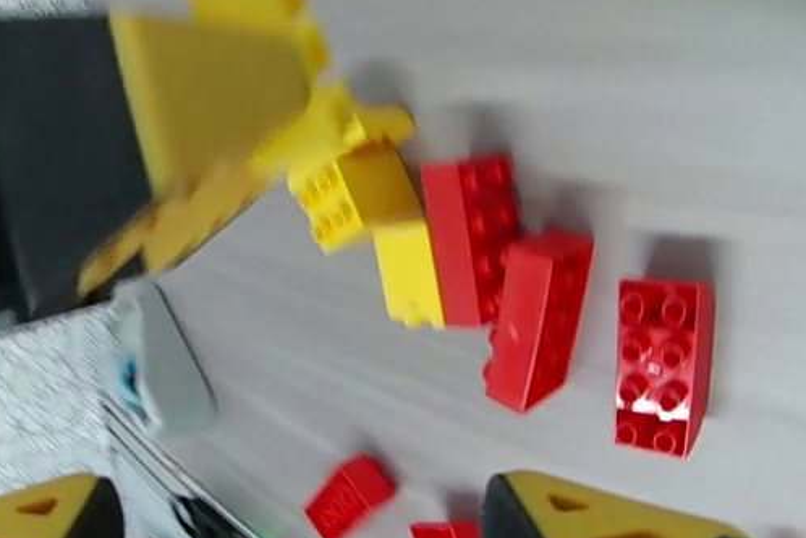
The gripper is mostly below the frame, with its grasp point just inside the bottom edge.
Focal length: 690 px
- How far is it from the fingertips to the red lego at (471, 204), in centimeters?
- 17.3 centimeters away.
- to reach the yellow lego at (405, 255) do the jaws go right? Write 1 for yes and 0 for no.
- 1
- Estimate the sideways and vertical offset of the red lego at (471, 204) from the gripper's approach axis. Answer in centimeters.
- In the gripper's frame, pointing the fingers straight at the red lego at (471, 204) calls for a shift of 5.7 centimeters to the right and 4.0 centimeters down.
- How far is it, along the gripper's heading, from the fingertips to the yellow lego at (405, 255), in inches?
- Around 6.7 inches to go.
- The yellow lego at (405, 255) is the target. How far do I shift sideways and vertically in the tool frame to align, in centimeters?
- Go 3.6 centimeters to the right and 7.0 centimeters down.
